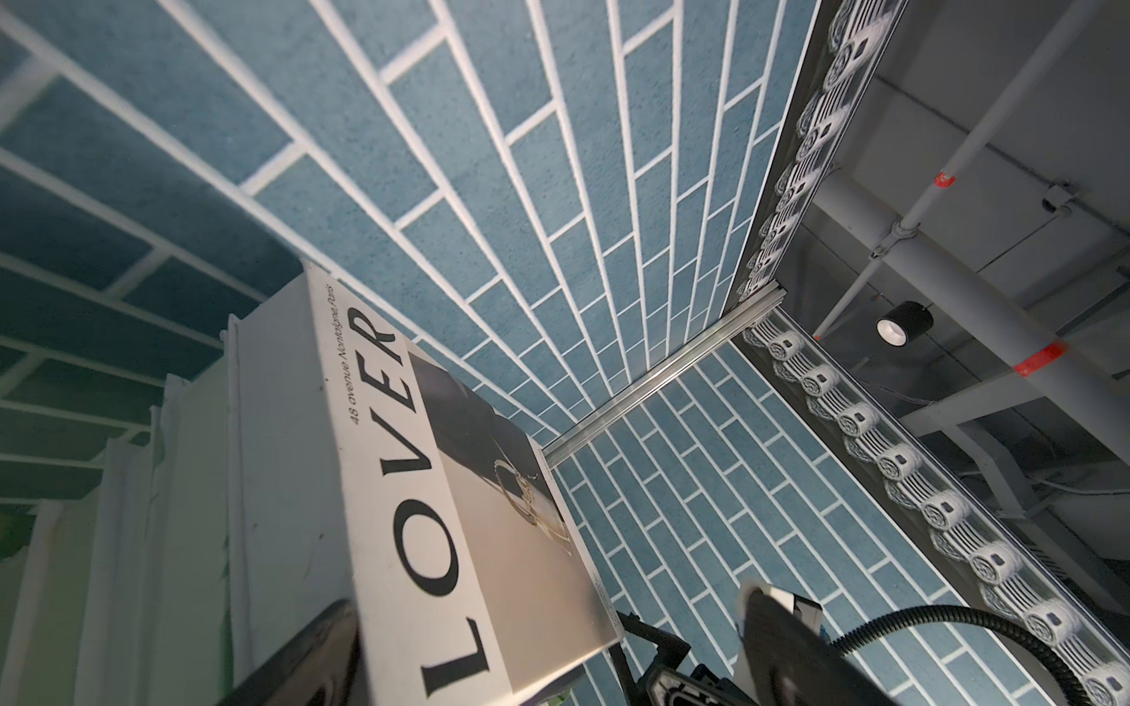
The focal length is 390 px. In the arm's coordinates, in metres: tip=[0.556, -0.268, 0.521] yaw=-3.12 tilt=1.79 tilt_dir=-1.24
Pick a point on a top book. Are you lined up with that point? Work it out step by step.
Top book: pixel (398, 501)
Where the gripper would land if lowered vertically: (430, 703)
Offset right in the picture ≈ -0.039 m
Offset up in the picture ≈ 0.038 m
Picture right, in the arm's axes = (cos(yaw), sin(yaw)) = (cos(-3.12), sin(-3.12)) = (-1.000, -0.022)
Picture up, in the arm's axes = (-sin(yaw), cos(yaw)) = (0.022, -1.000)
Move = offset right · picture right + offset up · picture up = -0.039 · (-1.000, -0.022) + 0.038 · (0.022, -1.000) = (0.040, -0.037) m
Target = tip + move = (0.556, -0.268) + (0.040, -0.037) = (0.596, -0.305) m
Distance to move = √(0.040² + (-0.037)²) = 0.054 m
Lined up (within 0.02 m)? 0.054 ≥ 0.02, so no
